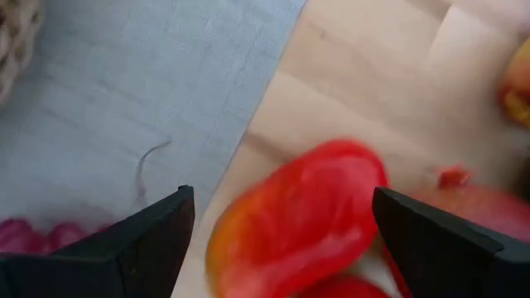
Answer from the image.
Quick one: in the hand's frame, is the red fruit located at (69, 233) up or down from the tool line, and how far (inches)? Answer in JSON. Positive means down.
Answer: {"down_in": 1.7}
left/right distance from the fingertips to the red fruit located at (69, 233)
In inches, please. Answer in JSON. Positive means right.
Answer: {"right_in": -4.8}
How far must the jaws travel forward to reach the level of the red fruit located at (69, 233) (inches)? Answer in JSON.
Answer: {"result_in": 1.2}
